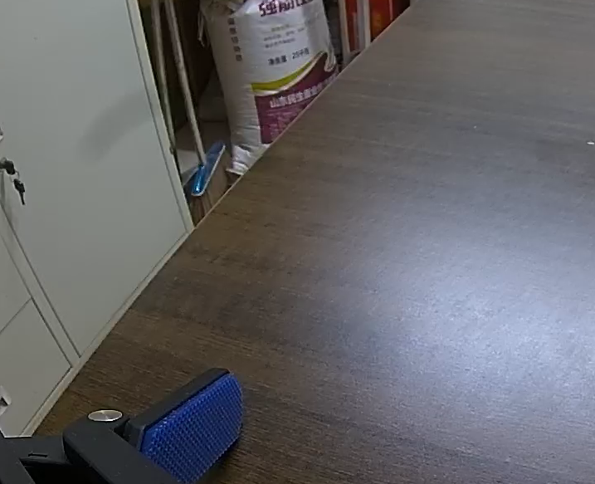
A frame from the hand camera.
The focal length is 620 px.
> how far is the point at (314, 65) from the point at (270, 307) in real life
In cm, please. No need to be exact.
About 145 centimetres
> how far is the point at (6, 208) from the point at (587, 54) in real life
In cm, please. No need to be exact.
About 85 centimetres
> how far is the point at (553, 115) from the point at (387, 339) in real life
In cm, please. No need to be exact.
About 15 centimetres
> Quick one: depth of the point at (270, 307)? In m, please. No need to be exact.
About 0.19 metres
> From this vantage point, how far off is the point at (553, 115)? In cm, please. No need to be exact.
About 25 centimetres
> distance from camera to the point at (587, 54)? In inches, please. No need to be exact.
About 12 inches
